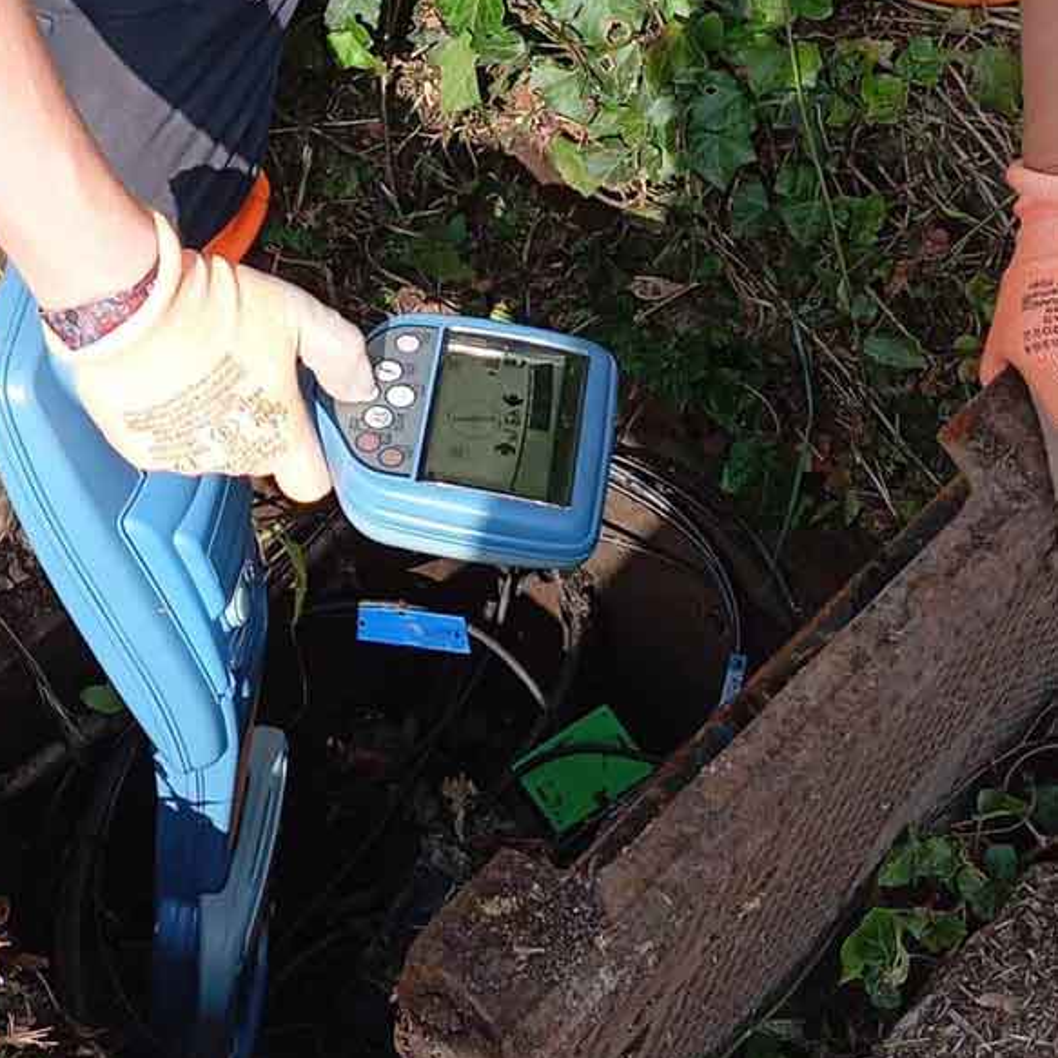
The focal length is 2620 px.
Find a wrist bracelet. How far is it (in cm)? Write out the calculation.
Pixel: (100, 313)
Edge pixels: (57, 336), (156, 280)
Apparent size = √((156 − 57)² + (336 − 280)²) = 114 px
Actual size ≈ 6.6 cm
Distance from the camera = focal length × actual size / apparent size = 2620 × 6.6 / 114 = 151.7 cm
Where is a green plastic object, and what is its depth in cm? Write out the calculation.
Pixel: (581, 772)
Edge pixels: (532, 804), (630, 739)
Apparent size = √((630 − 532)² + (804 − 739)²) = 118 px
Actual size ≈ 8.7 cm
Distance from the camera = focal length × actual size / apparent size = 2620 × 8.7 / 118 = 193.2 cm
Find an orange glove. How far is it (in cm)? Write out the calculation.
Pixel: (220, 374)
Edge pixels: (51, 347), (374, 394)
Apparent size = √((374 − 51)² + (394 − 347)²) = 326 px
Actual size ≈ 19.4 cm
Distance from the camera = focal length × actual size / apparent size = 2620 × 19.4 / 326 = 155.9 cm
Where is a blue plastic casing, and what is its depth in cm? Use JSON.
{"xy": [160, 665], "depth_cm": 156.8}
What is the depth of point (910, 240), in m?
1.957
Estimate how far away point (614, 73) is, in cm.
199.1
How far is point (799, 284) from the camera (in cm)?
197.1
